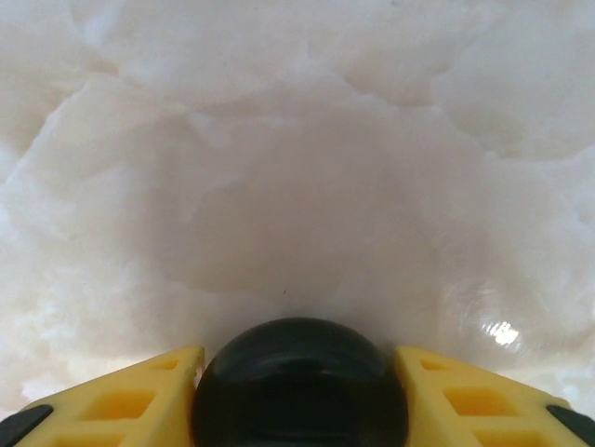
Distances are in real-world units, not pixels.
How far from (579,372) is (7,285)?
14.9 centimetres

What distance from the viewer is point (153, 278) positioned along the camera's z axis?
0.301 ft

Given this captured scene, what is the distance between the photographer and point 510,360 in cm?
9.2

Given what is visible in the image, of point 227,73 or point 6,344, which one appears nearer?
point 227,73

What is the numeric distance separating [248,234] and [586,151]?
77mm

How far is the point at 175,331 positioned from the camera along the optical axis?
0.095 m

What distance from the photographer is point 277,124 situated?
80mm

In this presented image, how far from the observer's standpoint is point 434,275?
0.087 metres

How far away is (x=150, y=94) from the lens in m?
0.080

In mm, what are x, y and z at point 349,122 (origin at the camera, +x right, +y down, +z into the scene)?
(11, -23, 79)

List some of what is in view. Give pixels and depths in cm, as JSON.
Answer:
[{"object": "glossy black round case", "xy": [299, 382], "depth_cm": 7.4}]

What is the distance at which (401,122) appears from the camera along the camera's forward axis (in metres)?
0.078

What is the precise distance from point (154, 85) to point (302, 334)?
6.3 cm

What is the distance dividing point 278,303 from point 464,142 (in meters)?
0.057

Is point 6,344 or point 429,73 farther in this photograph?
point 6,344

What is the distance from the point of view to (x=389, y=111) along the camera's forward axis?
0.078 metres

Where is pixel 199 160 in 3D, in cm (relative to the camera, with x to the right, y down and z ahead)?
(-2.2, -1.5, 8.3)

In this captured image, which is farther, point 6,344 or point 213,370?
point 6,344
